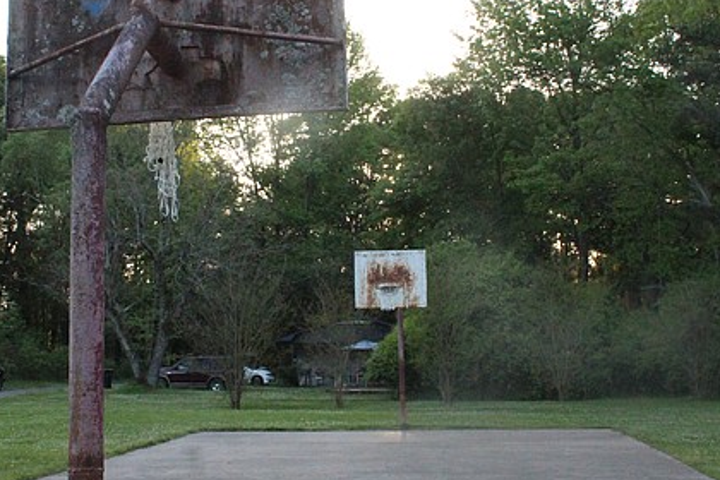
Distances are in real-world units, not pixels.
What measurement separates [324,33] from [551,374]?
105 ft

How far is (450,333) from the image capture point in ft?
115

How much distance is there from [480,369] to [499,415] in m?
8.63

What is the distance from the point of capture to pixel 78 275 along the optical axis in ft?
11.9

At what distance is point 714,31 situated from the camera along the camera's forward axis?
36647 mm

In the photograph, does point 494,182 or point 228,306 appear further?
point 494,182

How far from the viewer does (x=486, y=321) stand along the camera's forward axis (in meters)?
35.7

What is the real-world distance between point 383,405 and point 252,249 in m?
11.9

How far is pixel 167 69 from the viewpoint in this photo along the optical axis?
4.42 meters

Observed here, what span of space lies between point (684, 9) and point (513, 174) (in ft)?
33.7

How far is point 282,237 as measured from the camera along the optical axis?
180 feet

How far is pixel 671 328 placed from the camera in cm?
3447

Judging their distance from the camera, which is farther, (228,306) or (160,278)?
(160,278)

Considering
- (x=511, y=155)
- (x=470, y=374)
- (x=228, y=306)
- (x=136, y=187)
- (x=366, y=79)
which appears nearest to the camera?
(x=228, y=306)

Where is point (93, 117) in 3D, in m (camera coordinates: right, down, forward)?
(-0.91, -0.42, 3.71)

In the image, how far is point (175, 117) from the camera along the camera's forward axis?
14.3 ft

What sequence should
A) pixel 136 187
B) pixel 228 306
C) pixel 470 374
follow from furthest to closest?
pixel 136 187 → pixel 470 374 → pixel 228 306

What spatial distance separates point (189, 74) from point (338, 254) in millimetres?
50527

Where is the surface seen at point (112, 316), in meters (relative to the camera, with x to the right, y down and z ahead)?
(-10.03, 3.09, 44.47)

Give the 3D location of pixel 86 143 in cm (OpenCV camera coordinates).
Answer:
(-92, -33, 367)

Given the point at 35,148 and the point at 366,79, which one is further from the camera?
the point at 366,79

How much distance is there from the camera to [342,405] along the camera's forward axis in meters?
31.8

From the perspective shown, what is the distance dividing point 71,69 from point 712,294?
1286 inches
